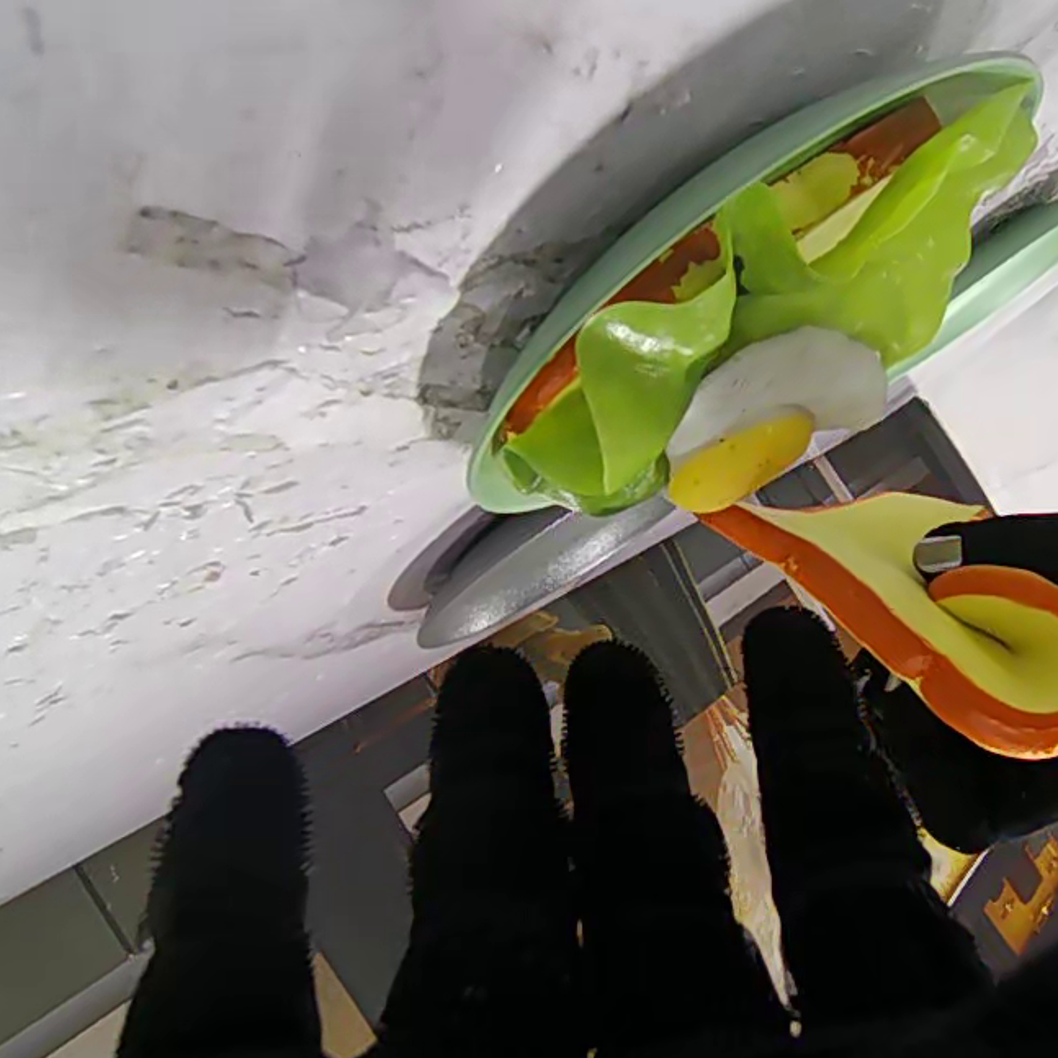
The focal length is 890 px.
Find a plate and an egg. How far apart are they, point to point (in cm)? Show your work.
Plate: pixel (818, 125), depth ≈ 17.1 cm
Egg: pixel (797, 386), depth ≈ 22.5 cm
Gap in the image plane ≈ 3.9 cm
Depth gap = 22.5 - 17.1 = 5.4 cm
Total distance = sqrt(gap in the image plane^2 + depth gap^2) = sqrt(3.9^2 + 5.4^2) = 6.7 cm
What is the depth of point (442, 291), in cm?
17.4
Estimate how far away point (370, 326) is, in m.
0.168
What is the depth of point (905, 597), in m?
0.262
